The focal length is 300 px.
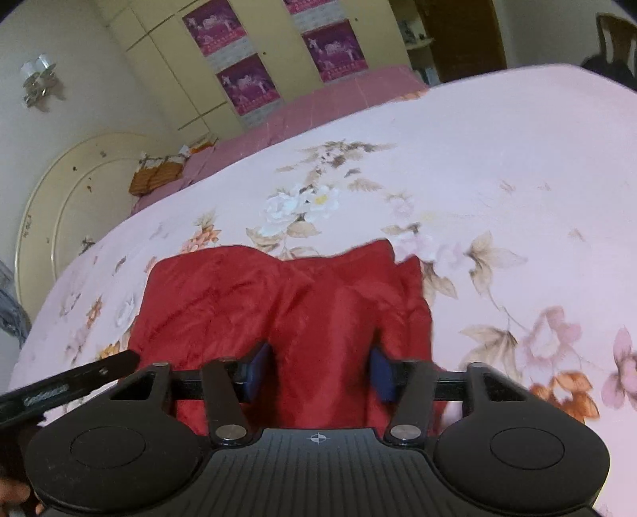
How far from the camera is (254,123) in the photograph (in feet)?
7.229

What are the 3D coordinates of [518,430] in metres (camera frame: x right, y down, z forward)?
(0.045, 0.036, 0.050)

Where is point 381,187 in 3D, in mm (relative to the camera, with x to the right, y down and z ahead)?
(73, -104, 339)

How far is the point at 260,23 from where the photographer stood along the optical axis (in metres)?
1.574

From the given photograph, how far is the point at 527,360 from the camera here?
0.153m

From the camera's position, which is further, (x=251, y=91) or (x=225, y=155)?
(x=251, y=91)

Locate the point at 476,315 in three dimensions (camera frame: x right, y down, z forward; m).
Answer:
(0.113, 0.030, 0.192)

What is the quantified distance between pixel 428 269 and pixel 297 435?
0.688 feet

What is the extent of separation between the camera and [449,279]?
0.739 feet

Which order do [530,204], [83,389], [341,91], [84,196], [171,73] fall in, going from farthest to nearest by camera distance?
1. [171,73]
2. [341,91]
3. [84,196]
4. [530,204]
5. [83,389]

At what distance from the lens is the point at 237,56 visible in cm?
176.0

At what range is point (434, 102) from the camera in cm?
44.5

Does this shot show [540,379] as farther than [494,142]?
No

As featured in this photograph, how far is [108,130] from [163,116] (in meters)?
0.706

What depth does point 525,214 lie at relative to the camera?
0.751 ft

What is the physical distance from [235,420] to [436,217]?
26.7 cm

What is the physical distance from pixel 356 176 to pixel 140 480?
38.8 cm

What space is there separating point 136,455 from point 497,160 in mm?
393

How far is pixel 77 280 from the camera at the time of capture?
624mm

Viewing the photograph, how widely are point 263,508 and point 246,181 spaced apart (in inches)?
20.93

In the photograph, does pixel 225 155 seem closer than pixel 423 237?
No

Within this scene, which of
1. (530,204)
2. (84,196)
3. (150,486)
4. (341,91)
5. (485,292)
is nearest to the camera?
(150,486)

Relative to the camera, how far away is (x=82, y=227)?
1.186m
